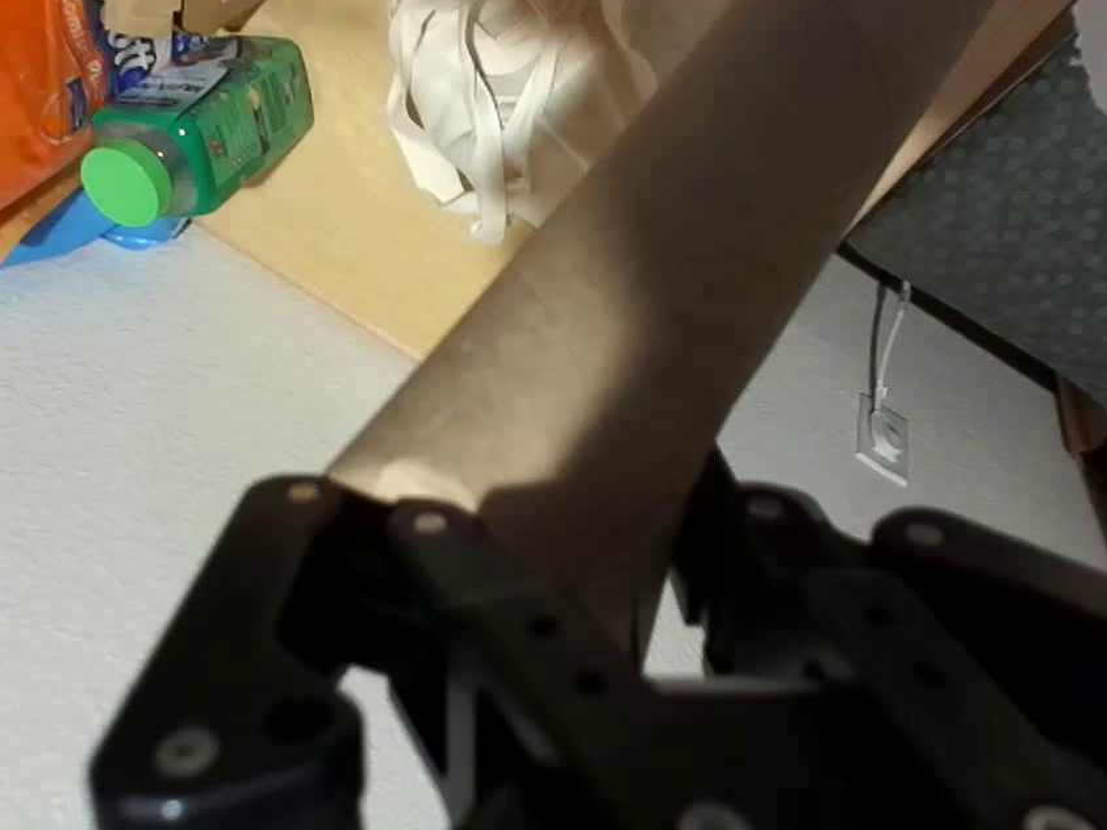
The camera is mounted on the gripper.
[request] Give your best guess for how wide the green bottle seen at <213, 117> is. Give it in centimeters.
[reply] 10.6 cm
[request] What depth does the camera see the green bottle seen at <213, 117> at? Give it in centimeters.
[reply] 66.0 cm
